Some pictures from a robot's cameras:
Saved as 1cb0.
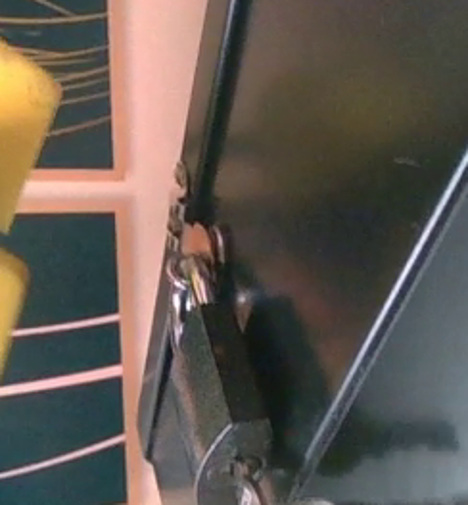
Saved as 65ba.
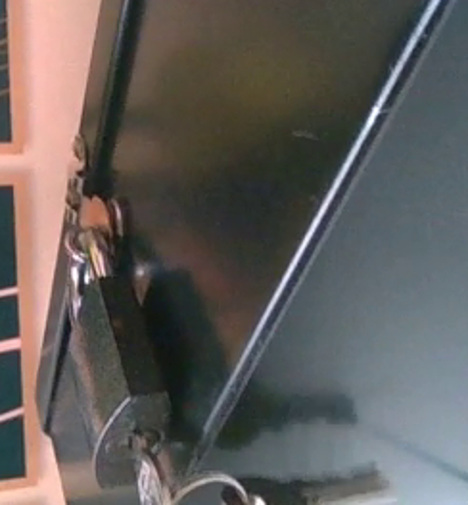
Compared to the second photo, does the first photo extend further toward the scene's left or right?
left
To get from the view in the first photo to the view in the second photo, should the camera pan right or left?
right
